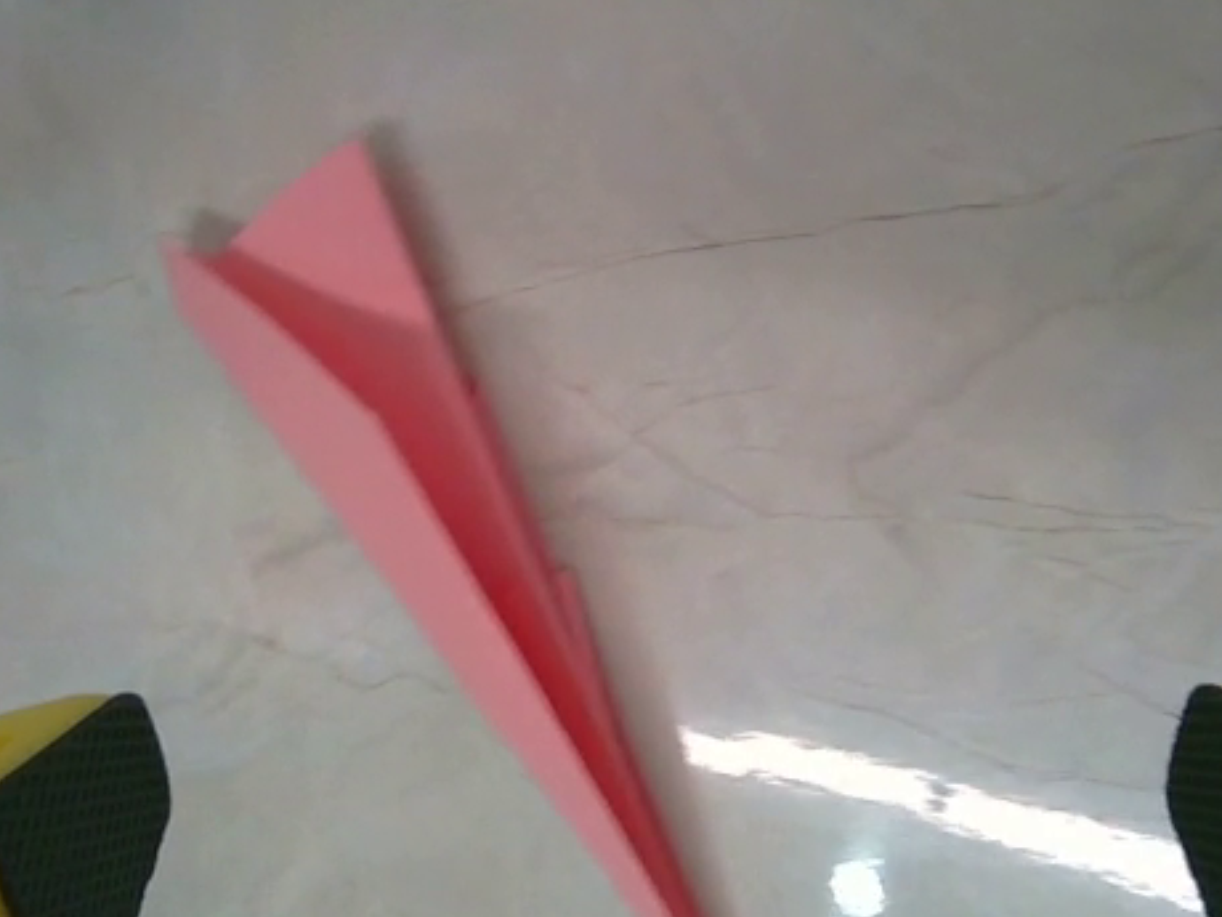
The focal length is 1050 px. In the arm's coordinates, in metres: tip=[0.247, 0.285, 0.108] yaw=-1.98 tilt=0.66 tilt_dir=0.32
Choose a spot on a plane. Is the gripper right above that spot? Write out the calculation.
Plane: pixel (418, 482)
Spot straight below the gripper: (923, 561)
Offset right in the image ≈ -0.105 m
Offset up in the image ≈ 0.010 m
Image right, in the arm's axes = (cos(yaw), sin(yaw)) = (cos(-1.98), sin(-1.98)) = (-0.398, -0.917)
Image up, in the arm's axes = (-sin(yaw), cos(yaw)) = (0.917, -0.398)
Move = offset right × image right + offset up × image up = -0.105 × (-0.398, -0.917) + 0.010 × (0.917, -0.398) = (0.051, 0.092) m
Target = tip + move = (0.247, 0.285) + (0.051, 0.092) = (0.298, 0.377) m
Length of the move = √(0.051² + 0.092²) = 0.105 m
Lined up (within 0.02 m)? 0.105 ≥ 0.02, so no
